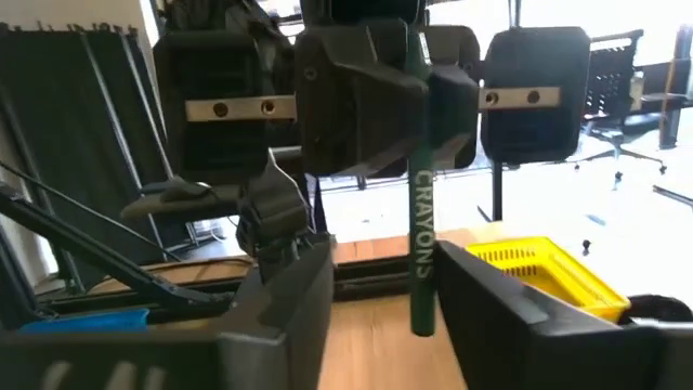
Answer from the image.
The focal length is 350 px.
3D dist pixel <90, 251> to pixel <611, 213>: 283.5 centimeters.
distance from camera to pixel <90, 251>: 43.1 centimeters.
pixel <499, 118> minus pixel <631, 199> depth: -239.2 centimeters.
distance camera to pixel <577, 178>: 302.1 centimeters.
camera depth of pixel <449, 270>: 9.0 centimeters.
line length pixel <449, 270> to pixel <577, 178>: 350.7 centimeters.
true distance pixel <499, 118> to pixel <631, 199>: 309.9 centimeters.
